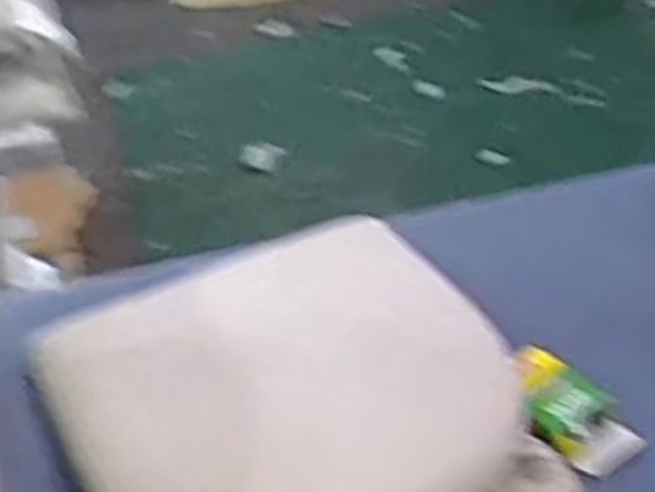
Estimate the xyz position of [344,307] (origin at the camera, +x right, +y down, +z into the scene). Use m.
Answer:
(0.018, 0.065, 1.080)

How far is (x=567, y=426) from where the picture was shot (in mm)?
1016

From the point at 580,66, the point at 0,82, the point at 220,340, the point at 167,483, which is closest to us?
the point at 167,483

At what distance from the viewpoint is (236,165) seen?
2864 mm

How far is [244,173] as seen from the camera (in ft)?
9.407

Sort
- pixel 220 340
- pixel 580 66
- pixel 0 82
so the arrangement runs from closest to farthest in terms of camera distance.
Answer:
pixel 220 340 < pixel 0 82 < pixel 580 66

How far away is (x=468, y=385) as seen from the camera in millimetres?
1038

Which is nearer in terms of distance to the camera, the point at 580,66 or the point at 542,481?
the point at 542,481

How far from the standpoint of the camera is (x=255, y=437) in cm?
95.8

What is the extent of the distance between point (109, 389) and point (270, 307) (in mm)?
183

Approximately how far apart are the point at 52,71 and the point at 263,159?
3.406ft

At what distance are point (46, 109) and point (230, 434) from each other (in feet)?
3.089

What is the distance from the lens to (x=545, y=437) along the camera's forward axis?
1.014 m

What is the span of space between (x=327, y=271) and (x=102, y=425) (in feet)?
0.934

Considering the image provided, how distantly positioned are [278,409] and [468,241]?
1.369 feet

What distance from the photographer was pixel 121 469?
0.969 meters

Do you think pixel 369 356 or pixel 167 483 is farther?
pixel 369 356

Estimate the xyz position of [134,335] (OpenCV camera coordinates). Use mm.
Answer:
(-206, 96, 1098)

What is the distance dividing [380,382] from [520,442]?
0.152m

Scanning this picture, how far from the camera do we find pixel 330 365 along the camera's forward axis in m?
1.021

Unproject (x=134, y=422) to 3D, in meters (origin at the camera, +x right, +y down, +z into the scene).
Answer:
(-0.187, 0.171, 0.996)

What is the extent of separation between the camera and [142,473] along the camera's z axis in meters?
0.953

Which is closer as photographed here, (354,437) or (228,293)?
(354,437)
